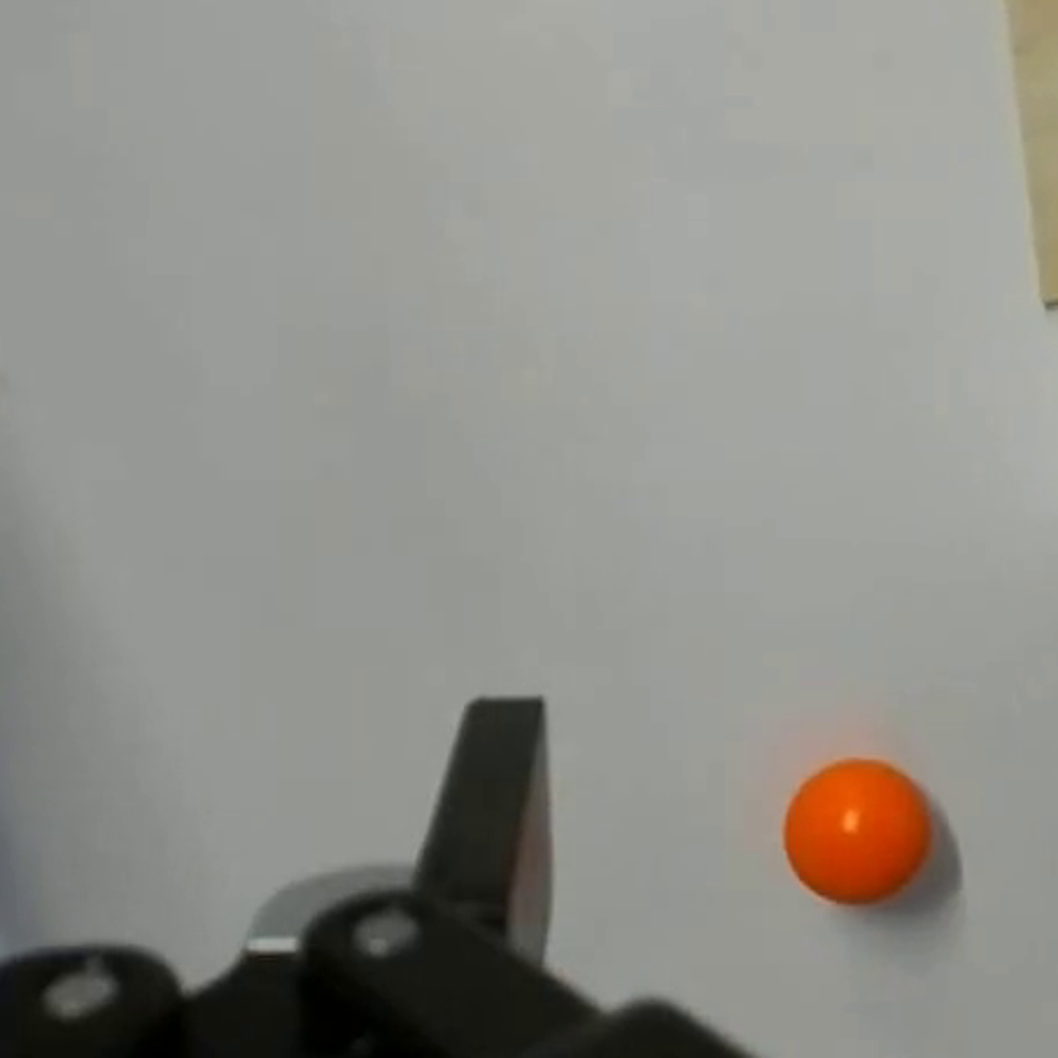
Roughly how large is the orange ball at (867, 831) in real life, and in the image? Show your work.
True size ≈ 5.0 cm
Edge pixels: (786, 831), (930, 831)
Apparent size = 930 − 786 = 144 px
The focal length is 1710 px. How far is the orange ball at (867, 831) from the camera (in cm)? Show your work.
Distance = focal length × true size ÷ apparent size = 1710 × 5.0 ÷ 144 = 59.4 cm
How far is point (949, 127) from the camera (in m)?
0.47
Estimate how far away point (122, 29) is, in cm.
45.5
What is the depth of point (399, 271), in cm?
49.6
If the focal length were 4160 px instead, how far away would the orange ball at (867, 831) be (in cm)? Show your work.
Distance = focal length × true size ÷ apparent size = 4160 × 5.0 ÷ 144 = 144.4 cm
